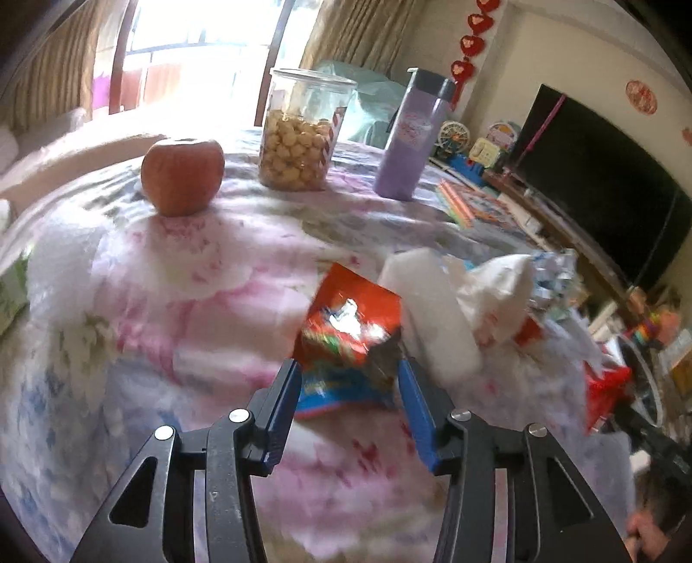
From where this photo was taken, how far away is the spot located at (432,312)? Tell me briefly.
About 14.5 cm.
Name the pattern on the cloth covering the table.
Flowers
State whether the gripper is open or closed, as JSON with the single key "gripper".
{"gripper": "open"}
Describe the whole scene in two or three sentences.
A black gripper reaches over a table covered with a floral cloth, toward a shiny red and blue package. An apple, a clear jar of round tan snacks, a purple bottle and some white items are also on the table. Behind it are a bright window with curtains, a large dark TV screen and a string of red heart decorations.
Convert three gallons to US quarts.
12 quarts
